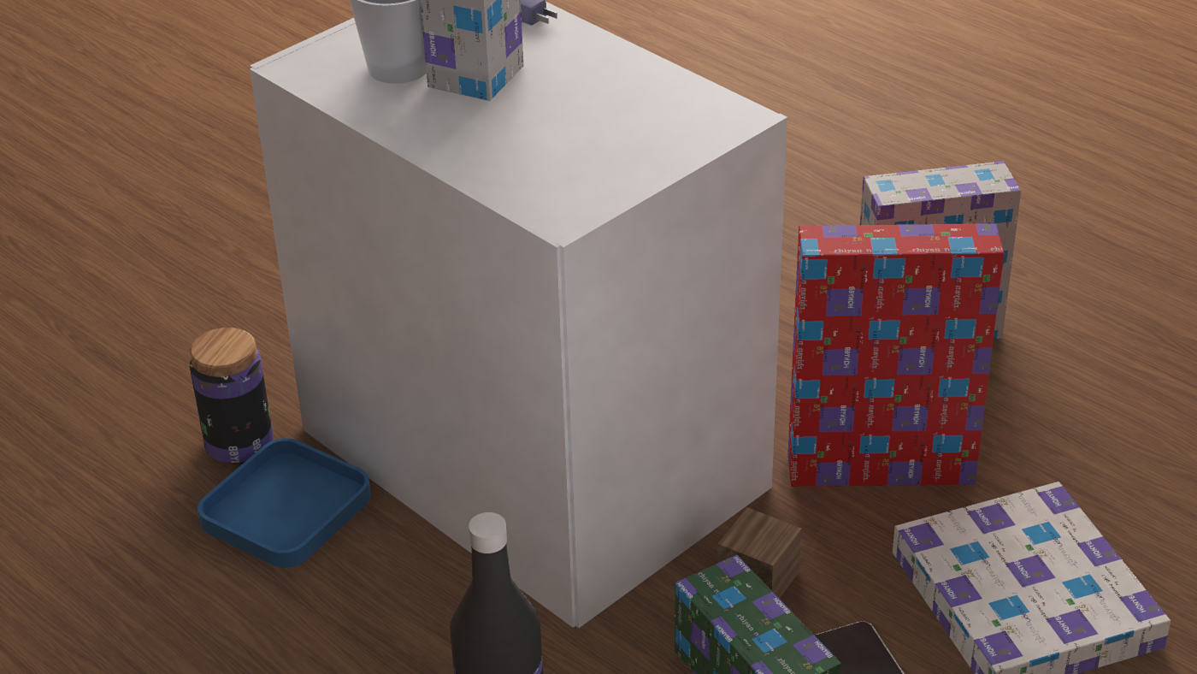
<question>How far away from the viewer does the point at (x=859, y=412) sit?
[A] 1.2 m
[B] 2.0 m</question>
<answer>B</answer>
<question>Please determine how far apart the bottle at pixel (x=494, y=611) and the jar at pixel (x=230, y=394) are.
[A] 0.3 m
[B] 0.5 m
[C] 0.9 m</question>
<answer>B</answer>
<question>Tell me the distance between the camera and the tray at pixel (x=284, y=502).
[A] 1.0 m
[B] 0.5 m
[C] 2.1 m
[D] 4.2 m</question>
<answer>C</answer>
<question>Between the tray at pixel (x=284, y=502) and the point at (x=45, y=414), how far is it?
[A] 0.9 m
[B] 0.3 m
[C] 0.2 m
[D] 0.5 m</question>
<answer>B</answer>
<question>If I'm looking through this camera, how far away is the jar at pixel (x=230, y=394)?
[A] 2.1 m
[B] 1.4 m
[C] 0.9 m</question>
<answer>A</answer>
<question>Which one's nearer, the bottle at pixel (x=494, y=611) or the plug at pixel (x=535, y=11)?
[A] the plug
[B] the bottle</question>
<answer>B</answer>
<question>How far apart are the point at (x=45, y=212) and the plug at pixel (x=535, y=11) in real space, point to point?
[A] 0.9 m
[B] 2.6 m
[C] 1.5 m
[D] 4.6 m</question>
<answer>A</answer>
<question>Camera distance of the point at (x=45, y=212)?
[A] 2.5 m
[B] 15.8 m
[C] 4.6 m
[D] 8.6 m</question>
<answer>A</answer>
